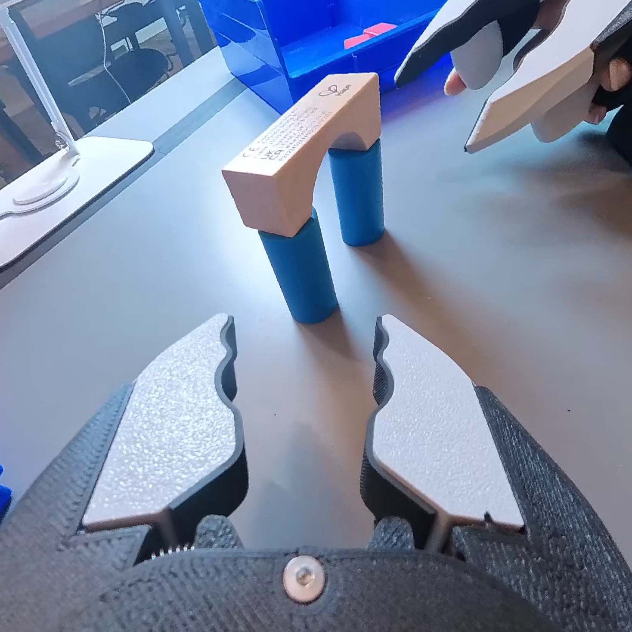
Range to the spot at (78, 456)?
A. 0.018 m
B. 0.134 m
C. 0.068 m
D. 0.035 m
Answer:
C
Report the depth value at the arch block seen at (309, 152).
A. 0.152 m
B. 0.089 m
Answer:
A
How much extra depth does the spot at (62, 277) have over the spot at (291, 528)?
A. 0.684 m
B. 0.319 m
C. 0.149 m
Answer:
C
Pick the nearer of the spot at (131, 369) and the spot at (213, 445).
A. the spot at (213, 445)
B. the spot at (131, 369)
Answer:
A
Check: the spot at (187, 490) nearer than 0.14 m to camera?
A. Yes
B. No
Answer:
A
